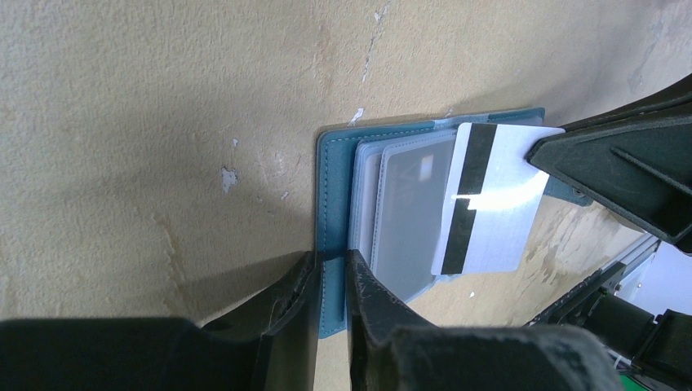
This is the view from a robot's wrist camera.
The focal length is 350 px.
1. From this vantage point, how far off is point column 260, row 30?
Roughly 10.5 centimetres from the viewpoint.
2. Which is nearer in depth, point column 601, row 315 or point column 505, row 68?
The nearer one is point column 505, row 68.
3. Which is the closer of the two, point column 512, row 102 or point column 308, row 273?
Point column 308, row 273.
4. I need to know: is point column 507, row 217 over 7.9 centimetres from the camera?
yes
5. Give me the depth of point column 524, row 177.
It's 18.1 centimetres away.
